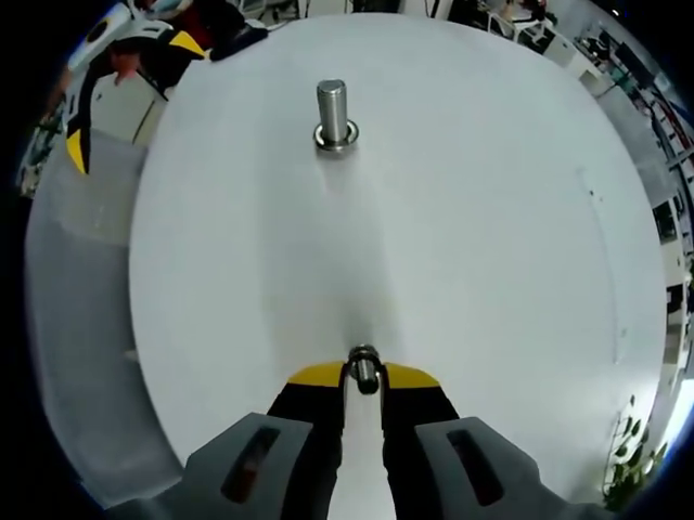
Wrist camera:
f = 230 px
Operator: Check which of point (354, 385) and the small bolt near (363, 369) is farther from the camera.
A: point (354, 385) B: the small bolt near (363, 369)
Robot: A: point (354, 385)
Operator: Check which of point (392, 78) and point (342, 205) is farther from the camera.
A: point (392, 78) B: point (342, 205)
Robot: A: point (392, 78)
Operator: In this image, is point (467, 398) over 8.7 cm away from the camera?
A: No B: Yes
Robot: B: Yes
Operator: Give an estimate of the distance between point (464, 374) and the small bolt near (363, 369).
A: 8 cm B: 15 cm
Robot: A: 8 cm
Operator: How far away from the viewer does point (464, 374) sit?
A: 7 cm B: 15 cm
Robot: B: 15 cm
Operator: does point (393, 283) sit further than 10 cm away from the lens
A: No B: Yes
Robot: B: Yes
